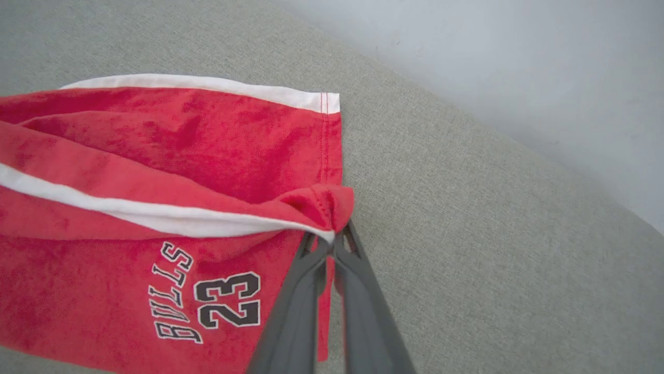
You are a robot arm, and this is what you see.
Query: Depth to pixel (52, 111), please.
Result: 18.8 centimeters.
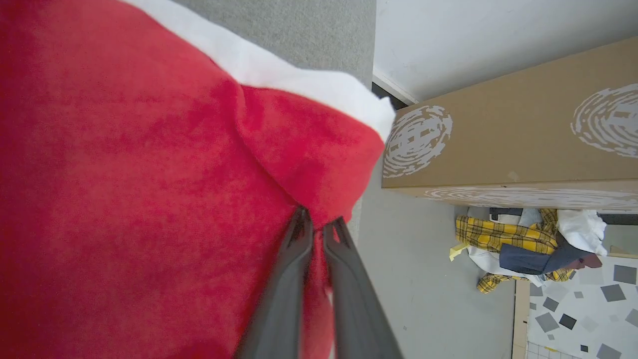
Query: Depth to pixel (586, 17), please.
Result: 38.2 centimeters.
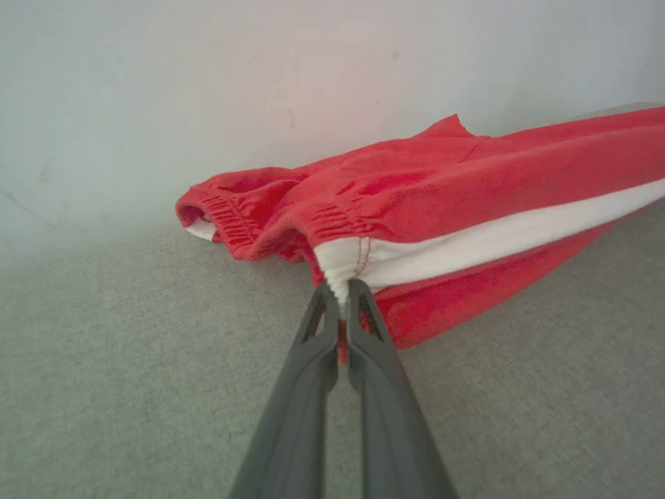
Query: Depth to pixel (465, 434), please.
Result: 13.8 centimeters.
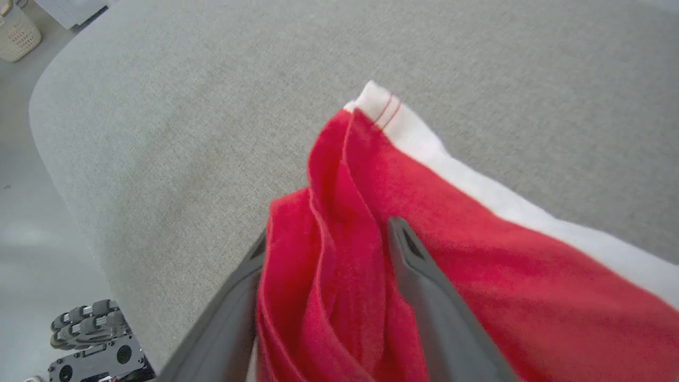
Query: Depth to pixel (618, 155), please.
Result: 13.5 centimeters.
